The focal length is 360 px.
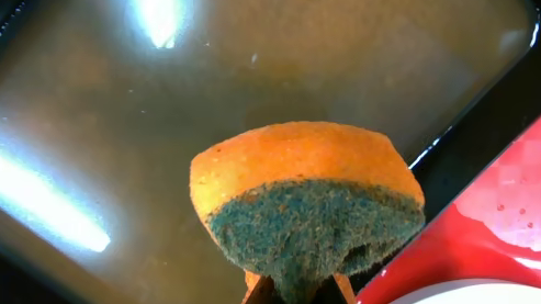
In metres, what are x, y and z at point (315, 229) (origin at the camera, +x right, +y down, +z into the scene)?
(0.009, 0.016, 0.072)

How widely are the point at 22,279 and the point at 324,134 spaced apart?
0.170m

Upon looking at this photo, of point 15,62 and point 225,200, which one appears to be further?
point 15,62

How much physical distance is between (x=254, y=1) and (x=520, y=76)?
12.6cm

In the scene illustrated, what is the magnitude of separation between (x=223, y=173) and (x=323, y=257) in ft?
0.089

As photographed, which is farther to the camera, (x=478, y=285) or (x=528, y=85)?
(x=478, y=285)

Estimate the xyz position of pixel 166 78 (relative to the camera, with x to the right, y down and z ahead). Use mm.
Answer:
(-46, -33, 164)

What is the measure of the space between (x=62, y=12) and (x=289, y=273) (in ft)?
0.497

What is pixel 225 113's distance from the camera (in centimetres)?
16.8

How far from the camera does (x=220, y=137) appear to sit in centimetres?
17.0

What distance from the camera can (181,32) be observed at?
0.160 m

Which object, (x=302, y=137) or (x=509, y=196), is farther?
(x=509, y=196)

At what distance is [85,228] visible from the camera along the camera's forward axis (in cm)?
17.8

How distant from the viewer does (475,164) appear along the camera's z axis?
0.144m

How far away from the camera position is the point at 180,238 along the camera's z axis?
179 mm

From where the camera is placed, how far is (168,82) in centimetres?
16.5

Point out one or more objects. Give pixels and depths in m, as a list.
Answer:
- sponge (308, 194): 0.069 m

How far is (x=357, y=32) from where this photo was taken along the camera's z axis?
0.524 ft
